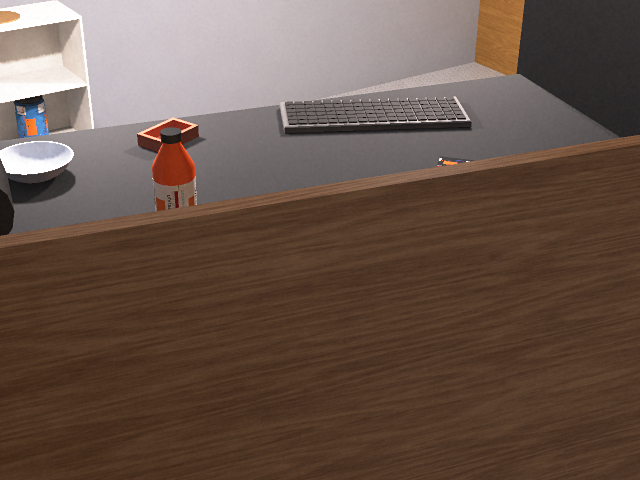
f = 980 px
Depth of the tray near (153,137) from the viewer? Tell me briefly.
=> Maybe 1.76m.
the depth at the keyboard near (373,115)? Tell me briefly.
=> I'd say 1.87m.
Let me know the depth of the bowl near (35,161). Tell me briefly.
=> Approximately 1.70m.
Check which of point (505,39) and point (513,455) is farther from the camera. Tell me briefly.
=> Point (505,39) sits farther back.
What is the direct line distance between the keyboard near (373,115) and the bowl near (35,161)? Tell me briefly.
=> About 0.63m apart.
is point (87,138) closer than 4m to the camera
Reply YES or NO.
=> YES
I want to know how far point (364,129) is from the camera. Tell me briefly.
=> Approximately 1.85m.
